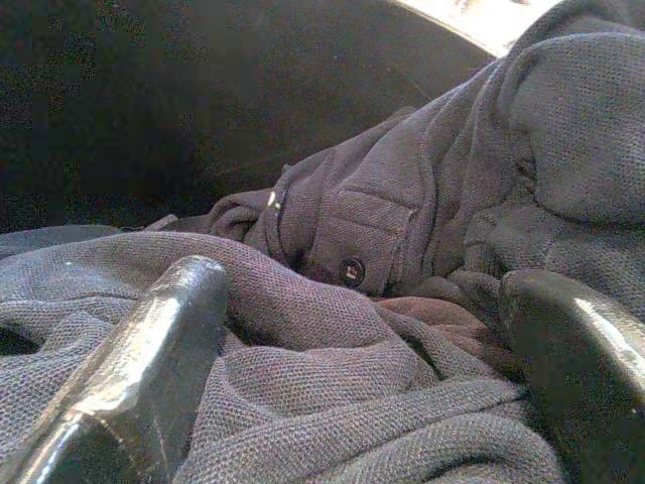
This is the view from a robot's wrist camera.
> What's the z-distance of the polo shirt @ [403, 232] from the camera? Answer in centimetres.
15.1 centimetres
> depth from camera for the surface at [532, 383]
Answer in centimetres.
8.8 centimetres
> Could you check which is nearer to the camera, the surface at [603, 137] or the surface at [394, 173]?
the surface at [603, 137]
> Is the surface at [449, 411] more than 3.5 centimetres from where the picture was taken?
yes
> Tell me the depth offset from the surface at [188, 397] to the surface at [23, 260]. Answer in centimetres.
4.6 centimetres
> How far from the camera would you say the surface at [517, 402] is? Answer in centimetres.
8.8 centimetres
